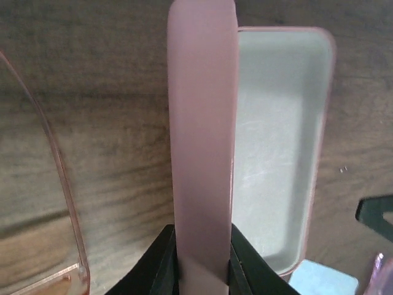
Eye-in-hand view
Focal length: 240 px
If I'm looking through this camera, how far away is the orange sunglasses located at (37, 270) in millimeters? Around 140 millimeters.
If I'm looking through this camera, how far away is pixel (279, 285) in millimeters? Around 52 millimeters.
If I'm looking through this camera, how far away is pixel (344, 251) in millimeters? Around 292 millimeters.
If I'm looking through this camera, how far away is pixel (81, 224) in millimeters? Around 148 millimeters.
